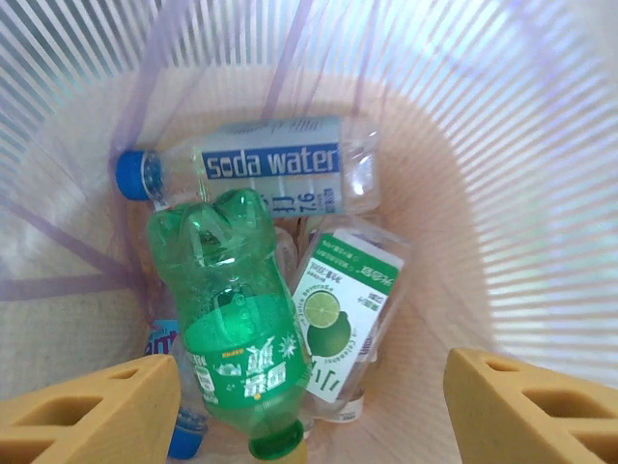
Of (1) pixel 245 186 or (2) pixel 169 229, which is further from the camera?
(1) pixel 245 186

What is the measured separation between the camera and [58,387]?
0.074 metres

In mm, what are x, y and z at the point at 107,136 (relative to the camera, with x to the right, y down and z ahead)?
(-110, -52, 209)

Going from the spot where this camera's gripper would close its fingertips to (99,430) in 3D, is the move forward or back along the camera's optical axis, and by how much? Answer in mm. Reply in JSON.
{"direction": "back", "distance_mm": 32}

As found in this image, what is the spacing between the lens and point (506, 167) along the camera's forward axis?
16.9 cm

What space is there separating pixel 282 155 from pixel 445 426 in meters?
0.173

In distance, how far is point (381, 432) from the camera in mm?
251

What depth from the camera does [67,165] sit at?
0.652 ft

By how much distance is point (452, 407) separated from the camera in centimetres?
8.9

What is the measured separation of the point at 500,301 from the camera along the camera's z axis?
0.584 ft

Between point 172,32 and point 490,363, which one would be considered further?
point 172,32

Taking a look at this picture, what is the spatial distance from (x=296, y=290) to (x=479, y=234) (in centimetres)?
11.1

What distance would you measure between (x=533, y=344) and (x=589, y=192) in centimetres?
6.7

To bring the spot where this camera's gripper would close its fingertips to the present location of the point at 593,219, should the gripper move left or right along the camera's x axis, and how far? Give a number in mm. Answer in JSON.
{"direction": "right", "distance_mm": 100}

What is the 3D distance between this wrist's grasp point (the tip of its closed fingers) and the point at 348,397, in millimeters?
162

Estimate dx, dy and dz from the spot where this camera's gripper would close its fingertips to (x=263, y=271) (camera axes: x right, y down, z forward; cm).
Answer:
(-2.1, -1.4, 9.0)

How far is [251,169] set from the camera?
206 millimetres

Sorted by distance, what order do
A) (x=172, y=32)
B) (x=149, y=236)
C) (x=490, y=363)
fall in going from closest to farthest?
(x=490, y=363) → (x=172, y=32) → (x=149, y=236)

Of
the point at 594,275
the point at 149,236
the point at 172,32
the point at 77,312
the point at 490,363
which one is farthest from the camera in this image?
the point at 77,312

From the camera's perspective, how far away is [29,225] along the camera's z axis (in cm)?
18.3

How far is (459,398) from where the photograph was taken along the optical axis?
0.278 ft

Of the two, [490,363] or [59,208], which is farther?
[59,208]

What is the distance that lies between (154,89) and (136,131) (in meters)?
0.033

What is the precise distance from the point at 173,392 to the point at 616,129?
15.4 cm

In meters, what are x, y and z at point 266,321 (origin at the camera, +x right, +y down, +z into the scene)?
(-0.018, 0.043, 0.178)

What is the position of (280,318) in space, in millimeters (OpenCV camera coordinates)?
(-12, 43, 183)
